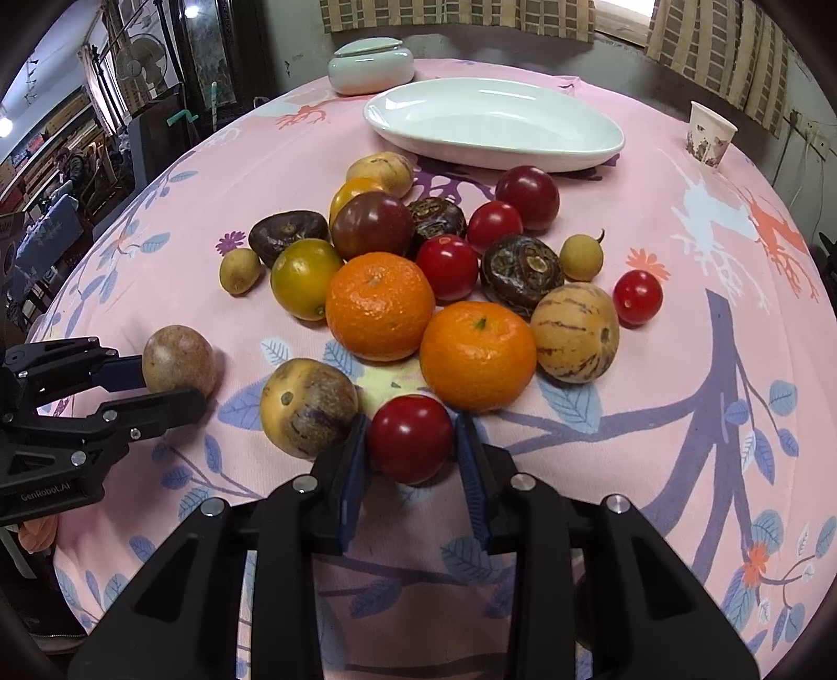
In cm, what is the displacement from the camera's optical center to the pale green lidded jar? Use the axes x forward, y right, z up. (33.7, -6.2, 40.1)
